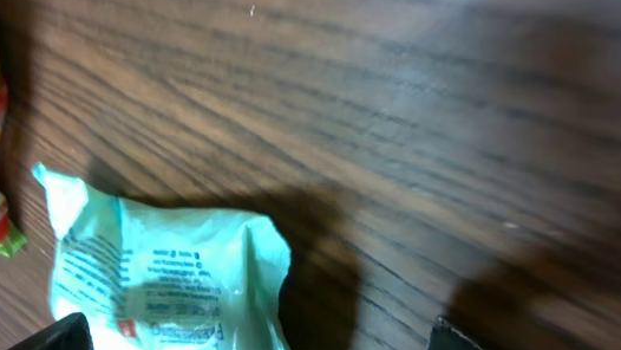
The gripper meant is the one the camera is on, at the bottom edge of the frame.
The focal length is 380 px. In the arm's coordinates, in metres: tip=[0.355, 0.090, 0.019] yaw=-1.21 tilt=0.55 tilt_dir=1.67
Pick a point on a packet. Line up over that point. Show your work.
Packet: at (170, 274)
Going straight down, the gripper lands at: (307, 281)
Gap right in the picture ≈ -0.032 m
Gap up in the picture ≈ 0.005 m
Picture right, in the arm's axes = (cos(yaw), sin(yaw)) = (cos(-1.21), sin(-1.21)) = (0.353, -0.936)
Picture up, in the arm's axes = (-sin(yaw), cos(yaw)) = (0.936, 0.353)
Move = gap right * picture right + gap up * picture up = -0.032 * (0.353, -0.936) + 0.005 * (0.936, 0.353) = (-0.007, 0.032) m
Target = tip + move = (0.355, 0.090) + (-0.007, 0.032) = (0.348, 0.122) m
Length of the move = sqrt((-0.007)^2 + 0.032^2) = 0.033 m
Lined up to begin with (within 0.02 m)? 0.033 >= 0.02, so no
